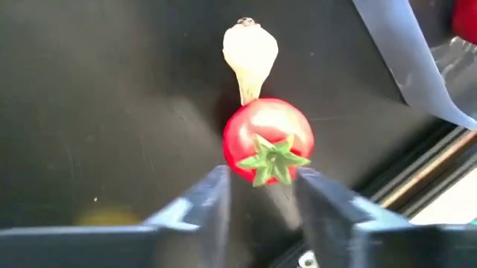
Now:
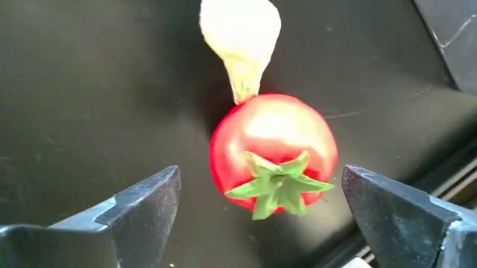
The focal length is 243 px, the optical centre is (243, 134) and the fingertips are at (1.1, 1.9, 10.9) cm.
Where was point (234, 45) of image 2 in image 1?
[245, 62]
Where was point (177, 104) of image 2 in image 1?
[194, 106]
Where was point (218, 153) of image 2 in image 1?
[230, 137]
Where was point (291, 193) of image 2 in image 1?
[281, 166]
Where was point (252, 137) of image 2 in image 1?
[256, 125]
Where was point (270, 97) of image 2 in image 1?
[268, 100]
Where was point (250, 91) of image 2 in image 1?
[252, 96]
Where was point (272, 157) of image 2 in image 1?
[270, 139]
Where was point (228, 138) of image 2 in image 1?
[239, 126]
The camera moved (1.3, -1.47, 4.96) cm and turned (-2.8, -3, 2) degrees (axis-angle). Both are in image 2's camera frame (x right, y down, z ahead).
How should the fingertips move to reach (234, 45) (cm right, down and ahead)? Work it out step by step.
Match in image 1: (245, 62)
Lens distortion: small
Corrected for the turn = (245, 62) rotated by (2.8, 3, -2) degrees = (255, 49)
Shift in x = 255 - 234 = 21 px
Pixels from centre = 255 - 243 = 12 px
Depth = (focal length * move right - pixels from centre * move ahead) / shift = (243 * 1.3 - 12 * 4.96) / 21 = (315.9 - 59.52) / 21 = 256.38 / 21 = 12.2 cm
Right of the camera = (x - centre x) * depth / focal length = (234 - 243) * 12.2 / 243 = -0.5 cm
Down from the camera = (y - centre y) * depth / focal length = (45 - 134) * 12.2 / 243 = -4.5 cm
From the fingertips = (right, down, depth) - fingertips = (-0.5, -4.5, 12.2) - (1.1, 1.9, 10.9) = (-1.6, -6.4, 1.3) cm
Between the fingers? no
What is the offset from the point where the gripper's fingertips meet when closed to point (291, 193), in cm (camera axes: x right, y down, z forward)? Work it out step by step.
Match in image 1: (281, 166)
Lens distortion: small
Corrected for the turn = (281, 166) rotated by (2.8, 3, -2) degrees = (295, 153)
Shift in y = 153 - 193 = -40 px
Pixels from centre = 153 - 134 = 19 px
Depth = (focal length * move down - pixels from centre * move ahead) / shift = (243 * (-1.47) - 19 * 4.96) / (-40) = (-357.21 - 94.24) / (-40) = -451.45 / (-40) = 11.3 cm
Right of the camera = (x - centre x) * depth / focal length = (291 - 243) * 11.3 / 243 = 2.2 cm
Down from the camera = (y - centre y) * depth / focal length = (193 - 134) * 11.3 / 243 = 2.7 cm
From the fingertips = (right, down, depth) - fingertips = (2.2, 2.7, 11.3) - (1.1, 1.9, 10.9) = (1.1, 0.8, 0.4) cm
Between the fingers? yes
